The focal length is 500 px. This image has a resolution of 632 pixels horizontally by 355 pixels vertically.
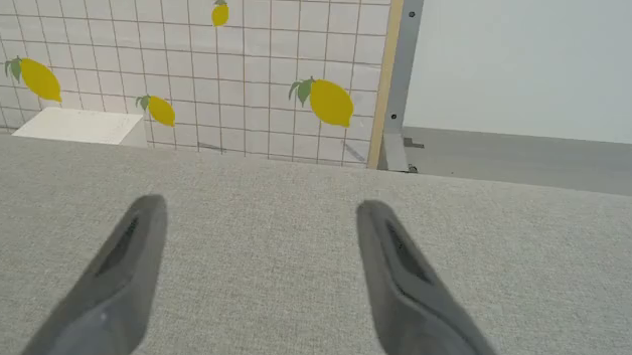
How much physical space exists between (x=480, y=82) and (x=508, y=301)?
0.85 m

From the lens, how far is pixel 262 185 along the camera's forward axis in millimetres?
404

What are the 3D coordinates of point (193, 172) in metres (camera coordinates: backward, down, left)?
(-0.413, -0.004, 0.102)

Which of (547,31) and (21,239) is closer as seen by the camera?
(21,239)

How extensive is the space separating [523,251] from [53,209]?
33.5 centimetres

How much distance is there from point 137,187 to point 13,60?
2.473ft

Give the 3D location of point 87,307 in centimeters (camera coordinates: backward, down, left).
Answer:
(-8.0, 2.2, 3.8)

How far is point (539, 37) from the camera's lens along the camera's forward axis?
3.388ft

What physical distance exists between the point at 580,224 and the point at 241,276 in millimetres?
259

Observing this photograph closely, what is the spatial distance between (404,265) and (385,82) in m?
0.83

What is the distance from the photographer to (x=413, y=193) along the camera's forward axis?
1.363ft

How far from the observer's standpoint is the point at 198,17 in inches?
33.69

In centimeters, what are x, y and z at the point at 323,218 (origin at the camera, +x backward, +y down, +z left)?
(-37.1, 3.0, -0.6)

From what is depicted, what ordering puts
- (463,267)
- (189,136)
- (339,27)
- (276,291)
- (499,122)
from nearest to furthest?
(276,291) → (463,267) → (339,27) → (189,136) → (499,122)

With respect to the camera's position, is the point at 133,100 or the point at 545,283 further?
the point at 133,100

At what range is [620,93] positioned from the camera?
108.3 cm

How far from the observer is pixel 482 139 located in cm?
115.9

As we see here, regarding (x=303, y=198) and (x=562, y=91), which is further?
(x=562, y=91)

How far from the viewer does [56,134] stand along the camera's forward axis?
0.89 metres

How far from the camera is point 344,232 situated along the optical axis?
14.07 inches

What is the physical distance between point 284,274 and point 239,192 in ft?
0.33

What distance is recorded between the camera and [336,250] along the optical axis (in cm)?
33.8

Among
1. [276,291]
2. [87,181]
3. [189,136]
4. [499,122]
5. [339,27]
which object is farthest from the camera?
[499,122]
